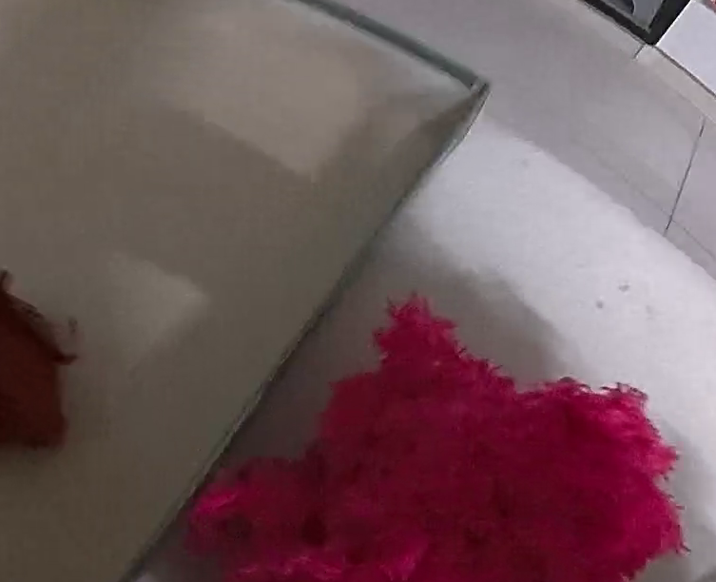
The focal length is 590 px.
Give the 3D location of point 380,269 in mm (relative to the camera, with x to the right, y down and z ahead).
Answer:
(7, -7, 196)

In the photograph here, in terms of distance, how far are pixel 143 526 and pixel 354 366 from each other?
3.10 inches

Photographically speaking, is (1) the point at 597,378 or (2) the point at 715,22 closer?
(1) the point at 597,378

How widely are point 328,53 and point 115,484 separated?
185 mm

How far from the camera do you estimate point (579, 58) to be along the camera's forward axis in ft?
3.164

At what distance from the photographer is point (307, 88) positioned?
22.4 cm

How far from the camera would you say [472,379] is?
5.40 inches

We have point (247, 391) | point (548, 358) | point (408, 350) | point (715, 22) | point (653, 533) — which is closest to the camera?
point (653, 533)

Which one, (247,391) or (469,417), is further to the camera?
(247,391)

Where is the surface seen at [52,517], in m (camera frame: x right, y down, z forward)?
(-0.088, 0.060, 0.143)

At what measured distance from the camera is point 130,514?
0.485ft

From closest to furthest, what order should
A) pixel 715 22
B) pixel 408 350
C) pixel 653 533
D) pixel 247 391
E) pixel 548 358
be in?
1. pixel 653 533
2. pixel 408 350
3. pixel 247 391
4. pixel 548 358
5. pixel 715 22

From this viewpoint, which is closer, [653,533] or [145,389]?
[653,533]

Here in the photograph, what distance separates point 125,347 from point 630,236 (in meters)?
0.198

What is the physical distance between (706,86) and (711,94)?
0.082 ft

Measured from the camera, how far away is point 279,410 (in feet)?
0.556

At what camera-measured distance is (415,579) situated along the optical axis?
4.34 inches

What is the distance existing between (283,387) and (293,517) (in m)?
0.053

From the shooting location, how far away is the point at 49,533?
141 mm

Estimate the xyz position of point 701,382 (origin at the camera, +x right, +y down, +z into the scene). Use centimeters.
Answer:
(13.8, 2.9, 20.8)

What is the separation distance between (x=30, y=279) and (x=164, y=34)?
0.122 m

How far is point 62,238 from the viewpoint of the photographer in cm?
18.1

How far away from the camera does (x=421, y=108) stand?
231 millimetres
